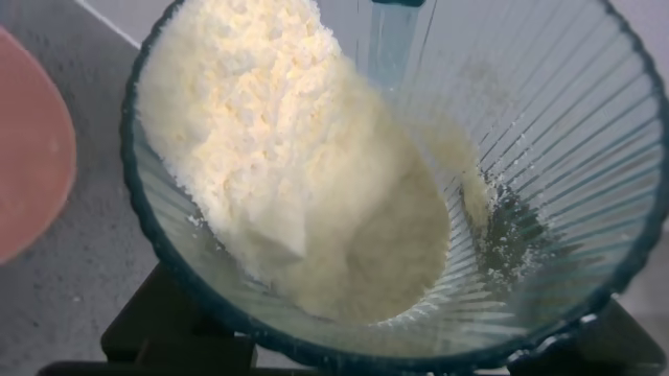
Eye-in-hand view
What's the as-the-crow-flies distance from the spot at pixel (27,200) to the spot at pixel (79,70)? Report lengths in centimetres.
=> 15.0 cm
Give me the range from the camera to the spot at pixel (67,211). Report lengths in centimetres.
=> 25.1 cm
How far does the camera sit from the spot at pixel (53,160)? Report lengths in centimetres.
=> 19.1 cm
